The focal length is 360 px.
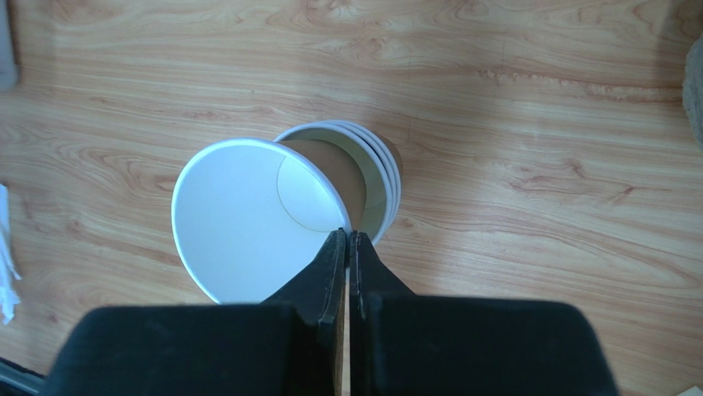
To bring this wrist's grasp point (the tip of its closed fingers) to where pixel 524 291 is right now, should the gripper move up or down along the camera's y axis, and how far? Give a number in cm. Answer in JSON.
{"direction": "down", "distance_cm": 6.6}

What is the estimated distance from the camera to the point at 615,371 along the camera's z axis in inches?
11.79

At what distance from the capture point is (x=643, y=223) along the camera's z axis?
0.884 ft

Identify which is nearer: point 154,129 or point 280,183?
point 280,183

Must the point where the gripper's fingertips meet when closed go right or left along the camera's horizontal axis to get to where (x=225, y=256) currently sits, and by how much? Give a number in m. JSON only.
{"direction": "left", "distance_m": 0.060}

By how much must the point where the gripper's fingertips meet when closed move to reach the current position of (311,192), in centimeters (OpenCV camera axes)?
(-1.9, -1.9, 4.9)

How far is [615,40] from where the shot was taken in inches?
9.82

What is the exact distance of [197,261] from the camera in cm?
16.9

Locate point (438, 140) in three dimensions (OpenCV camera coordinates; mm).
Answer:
(77, -47, 302)

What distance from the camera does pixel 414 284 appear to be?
1.108 feet

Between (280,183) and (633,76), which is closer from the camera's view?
(280,183)

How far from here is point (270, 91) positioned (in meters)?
0.34

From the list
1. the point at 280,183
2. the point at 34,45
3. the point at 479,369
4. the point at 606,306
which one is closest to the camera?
the point at 479,369

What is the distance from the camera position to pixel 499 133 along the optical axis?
0.29 metres

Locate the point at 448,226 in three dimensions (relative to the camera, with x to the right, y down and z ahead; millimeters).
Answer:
(90, 27, 315)

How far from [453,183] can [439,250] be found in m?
0.06

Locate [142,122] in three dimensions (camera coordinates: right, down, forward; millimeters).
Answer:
(-228, -81, 394)

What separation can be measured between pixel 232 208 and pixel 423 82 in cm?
19.5

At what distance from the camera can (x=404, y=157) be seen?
12.36 inches

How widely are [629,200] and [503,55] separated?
146 millimetres

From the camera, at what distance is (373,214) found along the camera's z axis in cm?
20.7

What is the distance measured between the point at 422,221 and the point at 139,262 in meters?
0.36

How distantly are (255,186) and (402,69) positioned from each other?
175mm

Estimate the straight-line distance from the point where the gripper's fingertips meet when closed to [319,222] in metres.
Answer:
0.06

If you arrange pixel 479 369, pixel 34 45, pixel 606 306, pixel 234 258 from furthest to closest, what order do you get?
pixel 34 45, pixel 606 306, pixel 234 258, pixel 479 369

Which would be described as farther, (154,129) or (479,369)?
(154,129)

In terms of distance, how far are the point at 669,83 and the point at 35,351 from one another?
849 millimetres
